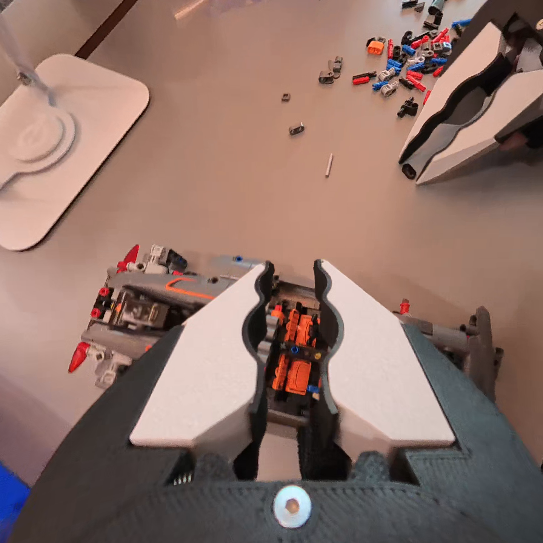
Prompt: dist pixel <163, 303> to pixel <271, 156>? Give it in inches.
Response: 7.2in.

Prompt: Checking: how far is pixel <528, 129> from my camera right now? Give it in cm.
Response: 21.4cm.

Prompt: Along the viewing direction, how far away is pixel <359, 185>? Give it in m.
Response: 0.281m.

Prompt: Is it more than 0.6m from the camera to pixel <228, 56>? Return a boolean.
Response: False

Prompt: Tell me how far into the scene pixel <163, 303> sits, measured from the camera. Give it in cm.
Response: 20.9cm.

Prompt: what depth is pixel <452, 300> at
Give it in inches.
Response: 9.1in.

